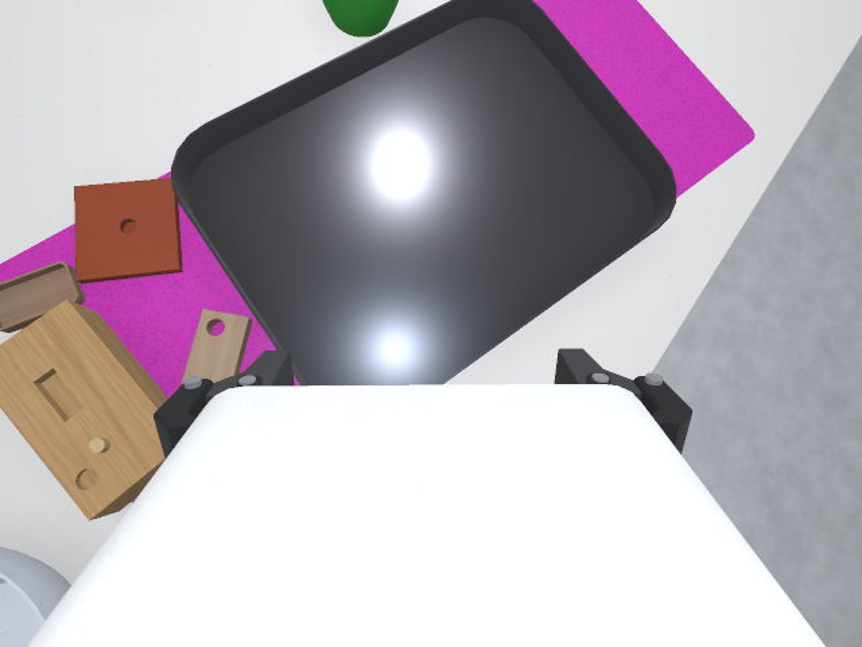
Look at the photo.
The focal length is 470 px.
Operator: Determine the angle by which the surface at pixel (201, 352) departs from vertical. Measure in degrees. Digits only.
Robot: 90
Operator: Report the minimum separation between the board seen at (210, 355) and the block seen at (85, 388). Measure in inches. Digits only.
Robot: 0.6
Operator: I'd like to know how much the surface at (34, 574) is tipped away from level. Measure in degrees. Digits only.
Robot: 83
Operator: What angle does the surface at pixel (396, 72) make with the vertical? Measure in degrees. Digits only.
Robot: 90
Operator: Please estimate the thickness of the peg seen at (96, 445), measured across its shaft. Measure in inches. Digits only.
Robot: 0.4
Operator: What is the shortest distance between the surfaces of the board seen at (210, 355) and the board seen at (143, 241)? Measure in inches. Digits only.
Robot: 1.7
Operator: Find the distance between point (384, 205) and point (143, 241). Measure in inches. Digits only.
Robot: 8.2
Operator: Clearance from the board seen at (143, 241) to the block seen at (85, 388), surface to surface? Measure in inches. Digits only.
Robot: 1.0
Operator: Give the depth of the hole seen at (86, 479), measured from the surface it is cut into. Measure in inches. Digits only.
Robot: 0.2
